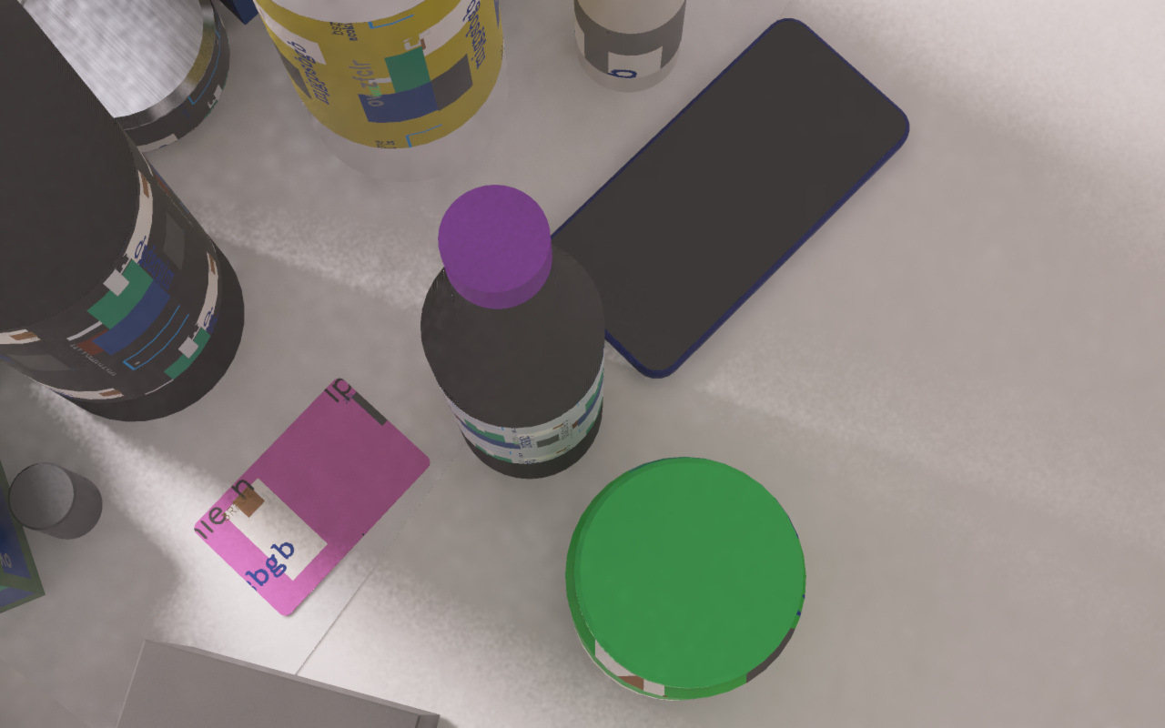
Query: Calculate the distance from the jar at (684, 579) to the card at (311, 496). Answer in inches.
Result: 7.4 inches.
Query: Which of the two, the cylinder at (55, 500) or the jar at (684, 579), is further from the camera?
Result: The cylinder.
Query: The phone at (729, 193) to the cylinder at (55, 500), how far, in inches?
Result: 11.7 inches.
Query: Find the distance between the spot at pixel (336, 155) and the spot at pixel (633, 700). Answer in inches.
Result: 10.2 inches.
